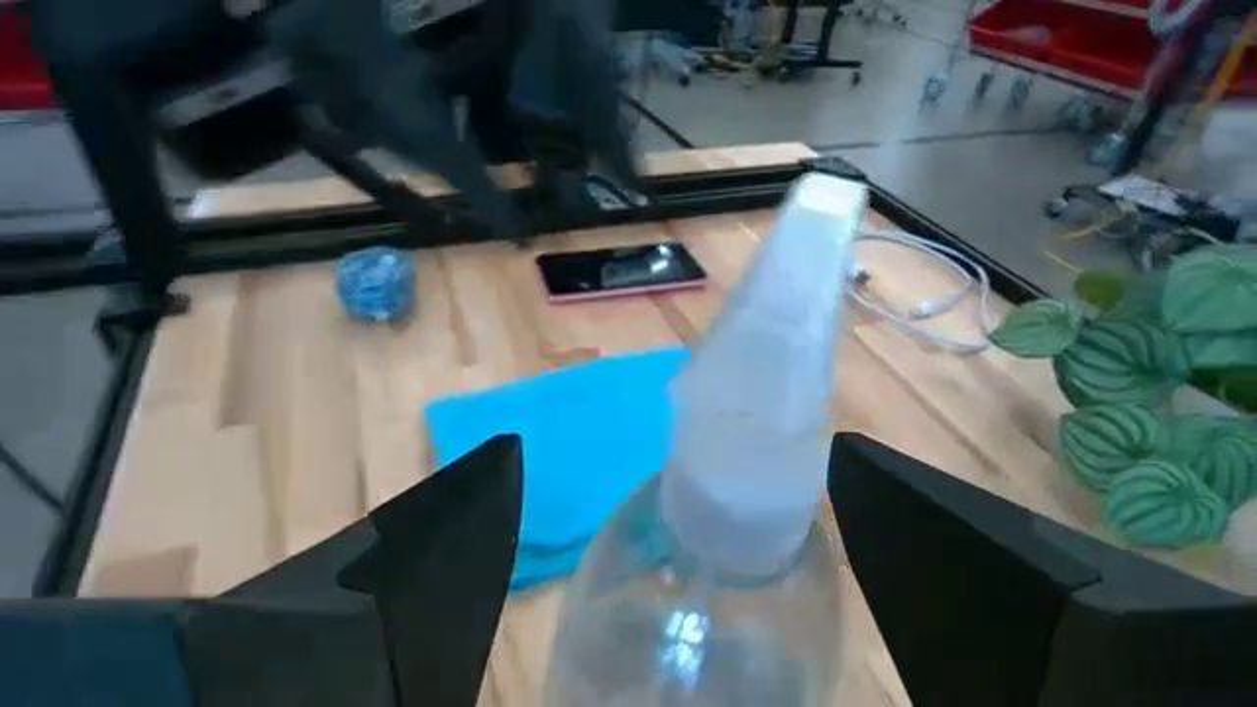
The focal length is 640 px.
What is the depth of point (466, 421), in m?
0.436
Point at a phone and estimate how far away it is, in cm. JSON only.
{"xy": [635, 268], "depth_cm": 61.5}
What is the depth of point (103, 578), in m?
0.331
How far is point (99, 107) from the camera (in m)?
0.459
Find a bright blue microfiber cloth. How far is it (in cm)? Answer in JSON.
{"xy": [586, 413], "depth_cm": 44.7}
